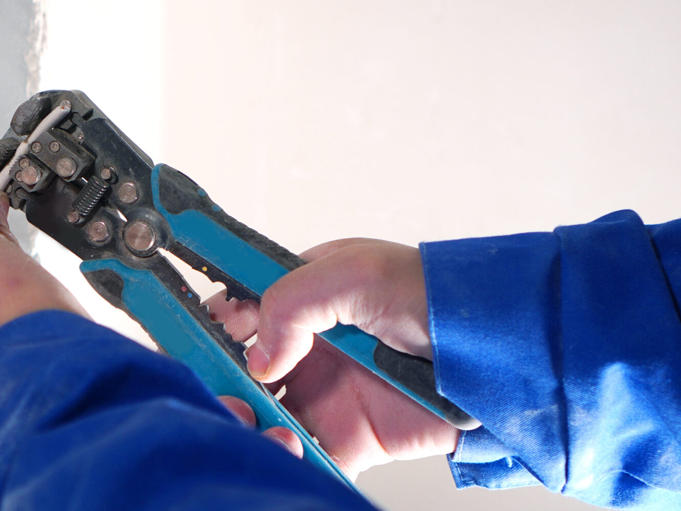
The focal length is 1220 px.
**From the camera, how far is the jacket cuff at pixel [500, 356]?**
It's about 54.3 centimetres away.

